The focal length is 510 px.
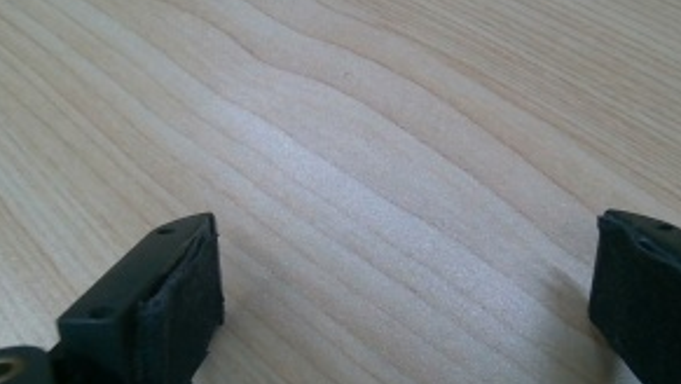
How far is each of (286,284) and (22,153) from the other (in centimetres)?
7.4

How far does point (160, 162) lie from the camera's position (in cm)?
12.3

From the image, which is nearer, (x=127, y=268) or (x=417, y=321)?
(x=127, y=268)

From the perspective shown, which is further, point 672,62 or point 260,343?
point 672,62

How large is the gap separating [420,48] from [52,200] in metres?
0.10

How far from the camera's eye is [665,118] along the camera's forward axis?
127mm

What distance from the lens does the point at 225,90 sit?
0.13m

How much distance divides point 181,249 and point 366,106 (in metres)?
0.07

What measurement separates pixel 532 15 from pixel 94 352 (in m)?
0.14

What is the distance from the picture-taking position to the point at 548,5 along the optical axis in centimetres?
14.9

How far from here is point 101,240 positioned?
113 millimetres

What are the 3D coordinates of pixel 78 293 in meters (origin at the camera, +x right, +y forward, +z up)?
(-0.054, 0.106, -0.021)

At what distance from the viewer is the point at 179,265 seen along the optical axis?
0.07 m

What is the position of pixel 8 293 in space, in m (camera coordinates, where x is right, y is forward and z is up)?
(-0.068, 0.106, -0.021)

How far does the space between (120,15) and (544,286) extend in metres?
0.14

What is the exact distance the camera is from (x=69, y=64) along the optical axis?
0.14 metres

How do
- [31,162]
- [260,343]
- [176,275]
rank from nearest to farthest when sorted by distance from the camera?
[176,275] → [260,343] → [31,162]

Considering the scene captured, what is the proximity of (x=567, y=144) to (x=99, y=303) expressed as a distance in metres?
0.11

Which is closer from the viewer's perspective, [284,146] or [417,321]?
[417,321]

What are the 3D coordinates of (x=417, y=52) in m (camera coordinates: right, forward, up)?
(0.021, 0.140, 0.038)

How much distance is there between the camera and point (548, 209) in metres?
0.11

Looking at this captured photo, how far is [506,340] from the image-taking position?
0.325 feet

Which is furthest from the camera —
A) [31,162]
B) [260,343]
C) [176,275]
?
[31,162]
